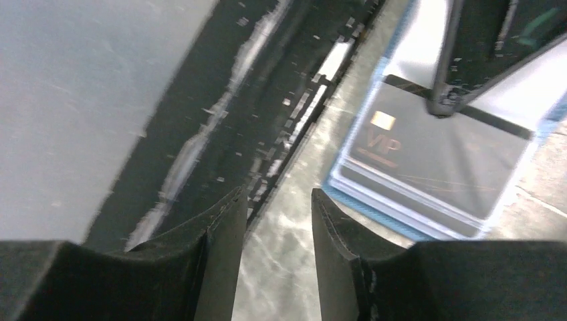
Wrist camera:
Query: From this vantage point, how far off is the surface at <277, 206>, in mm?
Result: Approx. 216 mm.
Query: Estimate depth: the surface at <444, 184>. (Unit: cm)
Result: Approx. 17.0 cm.
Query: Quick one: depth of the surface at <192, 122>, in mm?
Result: Approx. 232 mm.
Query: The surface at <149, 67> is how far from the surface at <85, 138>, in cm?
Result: Approx. 8.7 cm.
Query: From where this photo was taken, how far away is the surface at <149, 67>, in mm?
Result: Approx. 248 mm.
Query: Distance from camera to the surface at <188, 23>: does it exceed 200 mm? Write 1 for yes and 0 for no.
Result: 1
